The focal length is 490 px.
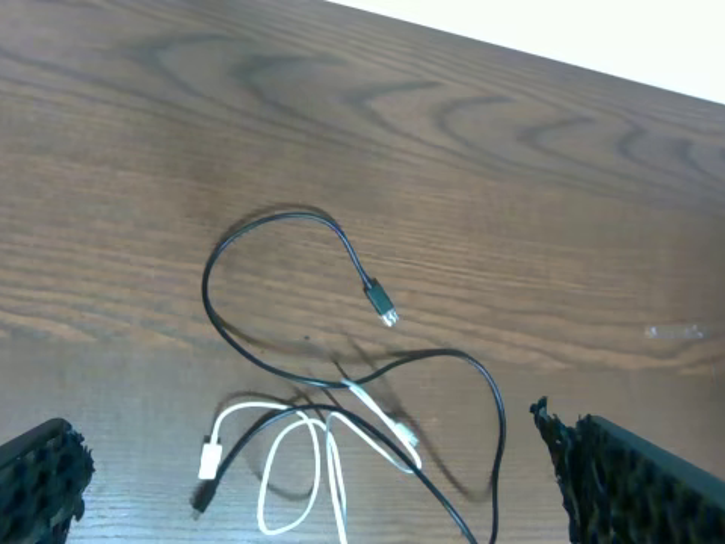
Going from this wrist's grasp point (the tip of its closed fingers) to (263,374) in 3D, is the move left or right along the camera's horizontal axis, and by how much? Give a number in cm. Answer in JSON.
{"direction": "left", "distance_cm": 7.5}

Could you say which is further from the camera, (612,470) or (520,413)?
(520,413)

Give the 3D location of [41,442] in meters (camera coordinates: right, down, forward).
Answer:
(-0.055, 0.029, 0.079)

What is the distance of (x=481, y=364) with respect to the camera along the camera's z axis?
0.48 metres

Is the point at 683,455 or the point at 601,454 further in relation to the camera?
the point at 683,455

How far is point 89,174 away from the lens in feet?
1.26

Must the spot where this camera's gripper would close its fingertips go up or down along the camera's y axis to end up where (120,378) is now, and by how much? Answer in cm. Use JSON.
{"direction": "down", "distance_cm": 4.9}

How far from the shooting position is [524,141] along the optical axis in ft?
1.80

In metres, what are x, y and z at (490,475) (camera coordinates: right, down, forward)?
(0.117, 0.188, 0.461)

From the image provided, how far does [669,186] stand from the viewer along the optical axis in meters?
0.61

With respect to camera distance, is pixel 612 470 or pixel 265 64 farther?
pixel 265 64

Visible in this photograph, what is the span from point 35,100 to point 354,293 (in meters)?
0.31

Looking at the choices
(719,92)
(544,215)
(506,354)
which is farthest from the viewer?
(719,92)

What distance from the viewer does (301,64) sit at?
18.50 inches

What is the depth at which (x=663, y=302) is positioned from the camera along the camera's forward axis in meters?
0.57

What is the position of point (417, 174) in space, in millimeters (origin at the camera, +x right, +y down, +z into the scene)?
(53, -97, 493)

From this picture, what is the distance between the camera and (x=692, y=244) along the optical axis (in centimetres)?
60.8

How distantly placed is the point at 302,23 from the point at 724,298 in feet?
1.89

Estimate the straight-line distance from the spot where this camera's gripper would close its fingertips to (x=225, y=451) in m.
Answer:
0.33

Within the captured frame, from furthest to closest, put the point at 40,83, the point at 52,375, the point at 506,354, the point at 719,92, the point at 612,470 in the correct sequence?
the point at 719,92
the point at 506,354
the point at 40,83
the point at 52,375
the point at 612,470

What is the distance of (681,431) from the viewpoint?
55.0cm

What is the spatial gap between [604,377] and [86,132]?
0.55 m

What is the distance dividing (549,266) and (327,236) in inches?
9.56

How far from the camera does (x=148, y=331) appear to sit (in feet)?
1.24

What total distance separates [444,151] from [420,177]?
42 mm

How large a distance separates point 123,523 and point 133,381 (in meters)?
0.10

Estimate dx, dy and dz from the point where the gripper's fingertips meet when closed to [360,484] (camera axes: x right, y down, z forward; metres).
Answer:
(0.005, 0.147, 0.322)
